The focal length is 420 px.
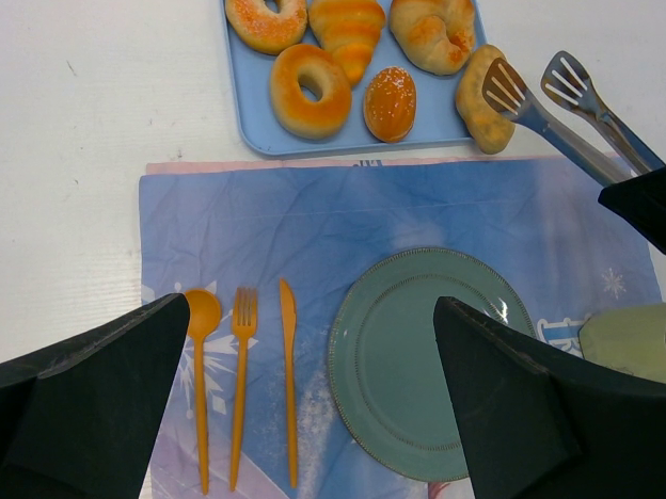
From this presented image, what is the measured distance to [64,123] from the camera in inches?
15.23

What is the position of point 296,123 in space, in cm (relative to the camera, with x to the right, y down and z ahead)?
(-3.6, -12.4, 40.9)

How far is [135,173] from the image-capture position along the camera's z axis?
39.1 cm

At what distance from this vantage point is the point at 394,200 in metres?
0.442

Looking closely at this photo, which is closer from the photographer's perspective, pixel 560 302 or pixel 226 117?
pixel 226 117

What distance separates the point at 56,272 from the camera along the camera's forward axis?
0.360 meters

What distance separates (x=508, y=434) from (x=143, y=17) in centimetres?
49.2

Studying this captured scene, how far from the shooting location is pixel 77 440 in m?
0.078

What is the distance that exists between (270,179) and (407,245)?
0.155 meters

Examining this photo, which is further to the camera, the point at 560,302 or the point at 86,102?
the point at 560,302

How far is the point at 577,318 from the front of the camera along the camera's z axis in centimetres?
46.3

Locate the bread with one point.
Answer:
(478, 84)

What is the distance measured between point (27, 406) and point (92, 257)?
0.348 meters

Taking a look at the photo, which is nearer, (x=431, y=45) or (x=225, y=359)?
(x=225, y=359)

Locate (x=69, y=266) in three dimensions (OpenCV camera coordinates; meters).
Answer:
(-0.234, 0.015, 0.363)

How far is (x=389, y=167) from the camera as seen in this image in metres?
0.450

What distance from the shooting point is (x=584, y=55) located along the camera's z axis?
1.792 feet

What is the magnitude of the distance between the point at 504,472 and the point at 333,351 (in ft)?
0.978
